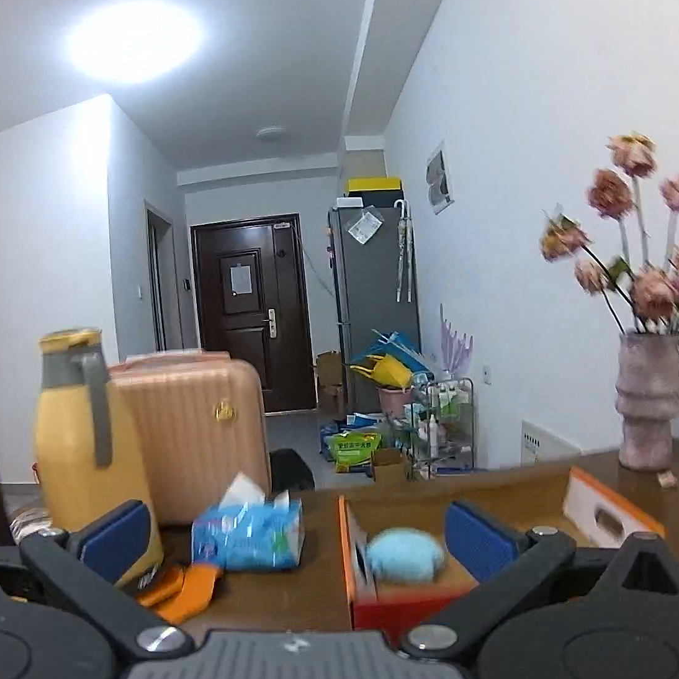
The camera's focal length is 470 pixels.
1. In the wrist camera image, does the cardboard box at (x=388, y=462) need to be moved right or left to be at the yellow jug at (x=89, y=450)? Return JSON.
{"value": "left"}
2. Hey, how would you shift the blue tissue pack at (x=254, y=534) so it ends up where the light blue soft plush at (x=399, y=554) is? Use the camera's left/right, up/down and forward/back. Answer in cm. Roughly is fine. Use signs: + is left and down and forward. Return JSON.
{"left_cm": -16, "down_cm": 1, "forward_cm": -6}
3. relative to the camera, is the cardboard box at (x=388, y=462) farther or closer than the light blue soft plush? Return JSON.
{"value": "farther"}
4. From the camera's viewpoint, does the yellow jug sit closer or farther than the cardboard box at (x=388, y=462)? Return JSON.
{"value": "closer"}
